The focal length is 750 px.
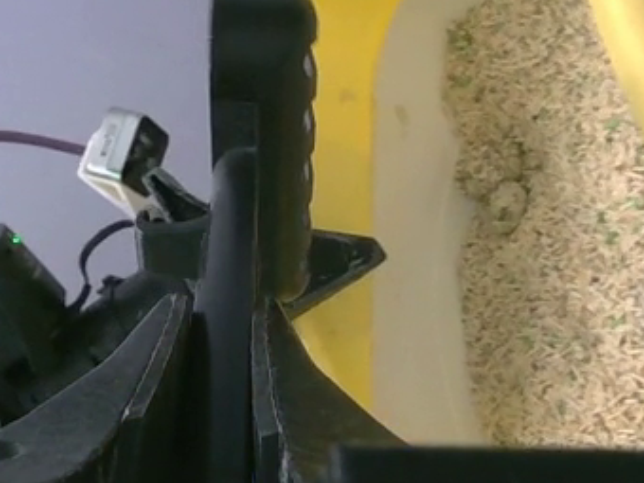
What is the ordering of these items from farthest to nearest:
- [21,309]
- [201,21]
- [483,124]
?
[201,21], [483,124], [21,309]

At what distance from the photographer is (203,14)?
3.214 ft

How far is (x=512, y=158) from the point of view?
16.24 inches

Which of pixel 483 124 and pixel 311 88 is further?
pixel 483 124

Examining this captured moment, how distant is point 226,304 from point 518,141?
30.7 cm

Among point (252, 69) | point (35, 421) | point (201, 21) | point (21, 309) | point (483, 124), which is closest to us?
point (35, 421)

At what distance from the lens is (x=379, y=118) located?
415 millimetres

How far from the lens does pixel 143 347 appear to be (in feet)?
0.367

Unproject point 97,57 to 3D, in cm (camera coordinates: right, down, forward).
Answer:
(-28.2, -23.1, 90.5)

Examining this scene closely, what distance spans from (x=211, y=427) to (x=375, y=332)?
29.2cm

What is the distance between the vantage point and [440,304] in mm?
414

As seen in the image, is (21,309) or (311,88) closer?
(311,88)

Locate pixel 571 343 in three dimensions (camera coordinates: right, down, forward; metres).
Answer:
(0.114, 0.047, 0.358)

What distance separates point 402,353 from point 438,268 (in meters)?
0.051

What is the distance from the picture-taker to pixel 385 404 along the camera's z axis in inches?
15.42

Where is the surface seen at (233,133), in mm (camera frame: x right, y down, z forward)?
(-22, -27, 184)

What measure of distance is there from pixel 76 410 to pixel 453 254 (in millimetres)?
347

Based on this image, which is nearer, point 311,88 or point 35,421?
point 35,421

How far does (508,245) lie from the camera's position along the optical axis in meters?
0.408

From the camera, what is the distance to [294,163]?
7.44 inches

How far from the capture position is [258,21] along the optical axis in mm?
183

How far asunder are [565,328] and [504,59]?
0.150 m

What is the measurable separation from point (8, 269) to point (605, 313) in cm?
27.9
